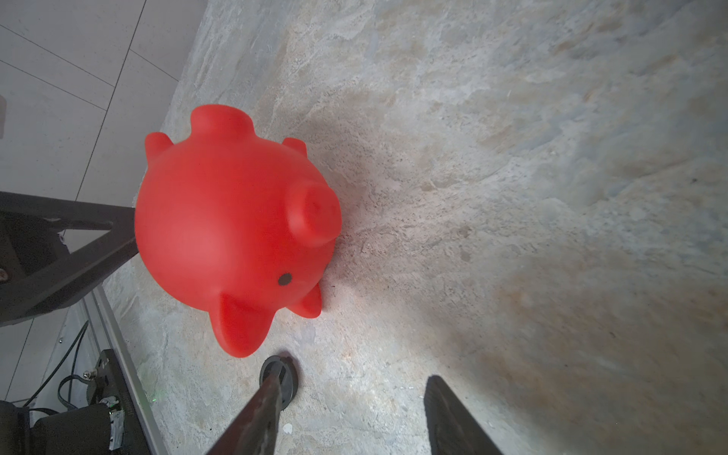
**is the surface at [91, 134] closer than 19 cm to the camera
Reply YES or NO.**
NO

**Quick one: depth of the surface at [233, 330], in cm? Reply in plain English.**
The camera is 12.0 cm from the surface at [233, 330].

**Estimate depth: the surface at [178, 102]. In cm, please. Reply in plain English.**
Approximately 38.3 cm.

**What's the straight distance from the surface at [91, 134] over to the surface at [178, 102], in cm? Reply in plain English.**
Roughly 17.4 cm.

